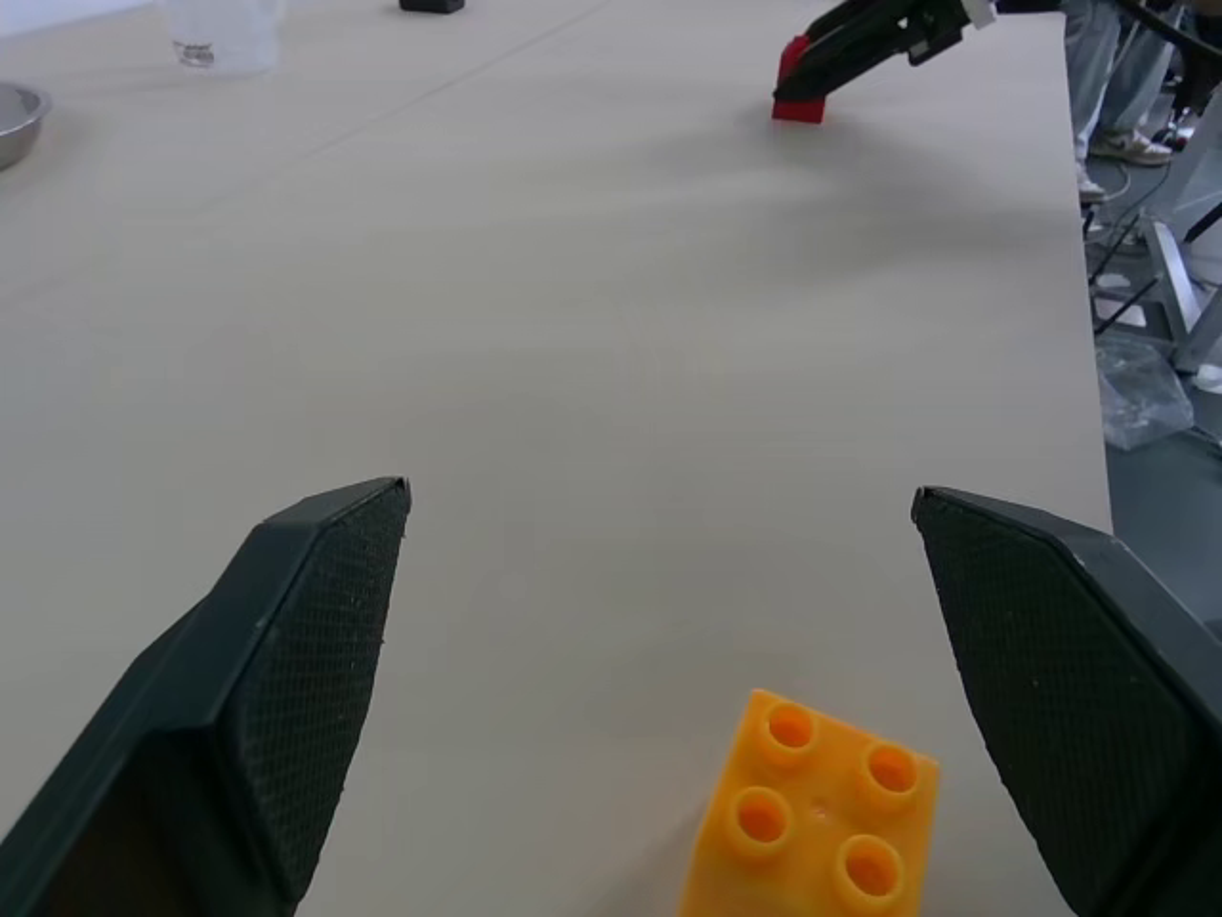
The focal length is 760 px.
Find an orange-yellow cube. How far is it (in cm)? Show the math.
Location: (821, 831)
Endpoints: (710, 801), (931, 836)
Size in the image = √((931 − 710)² + (836 − 801)²) = 224 px
True size ≈ 3.7 cm
Depth = focal length × true size ÷ size in the image = 760 × 3.7 ÷ 224 = 12.6 cm
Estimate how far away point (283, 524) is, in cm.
7.8
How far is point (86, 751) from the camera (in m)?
0.056
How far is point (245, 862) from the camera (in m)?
0.062
